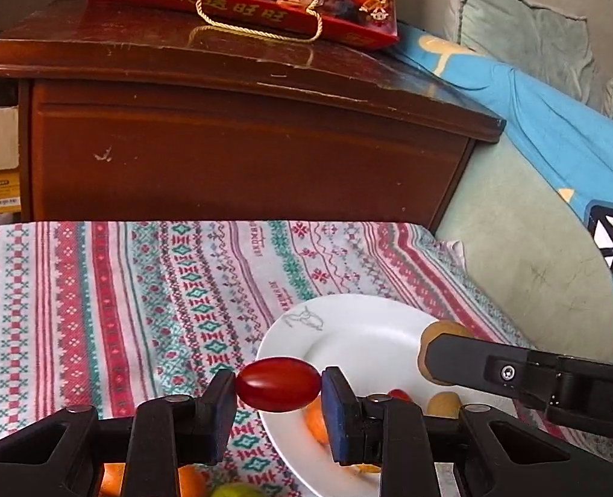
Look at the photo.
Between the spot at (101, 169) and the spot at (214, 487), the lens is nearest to the spot at (214, 487).
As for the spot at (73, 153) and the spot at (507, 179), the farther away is the spot at (507, 179).
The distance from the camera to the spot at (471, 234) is 49.9 centimetres.
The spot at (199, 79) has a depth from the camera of 31.2 centimetres.
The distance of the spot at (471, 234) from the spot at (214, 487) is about 40.0 centimetres.
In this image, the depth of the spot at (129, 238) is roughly 34.4 centimetres.
